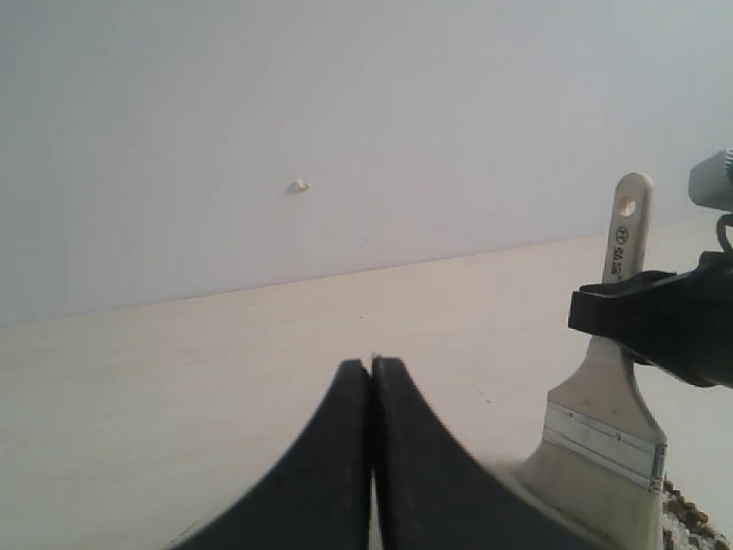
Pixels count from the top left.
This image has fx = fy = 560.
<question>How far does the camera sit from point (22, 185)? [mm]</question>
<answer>Point (22, 185) appears at a camera distance of 595 millimetres.</answer>
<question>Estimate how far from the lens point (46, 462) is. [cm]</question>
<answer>The camera is separated from point (46, 462) by 43.6 centimetres.</answer>
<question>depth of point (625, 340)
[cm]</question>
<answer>From where the picture was taken, point (625, 340) is about 27.8 centimetres away.</answer>
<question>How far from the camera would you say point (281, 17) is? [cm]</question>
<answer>The estimated depth of point (281, 17) from the camera is 60.5 centimetres.</answer>
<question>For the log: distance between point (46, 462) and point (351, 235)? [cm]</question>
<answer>Point (46, 462) and point (351, 235) sit about 41.4 centimetres from each other.</answer>
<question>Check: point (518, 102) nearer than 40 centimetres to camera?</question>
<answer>No</answer>
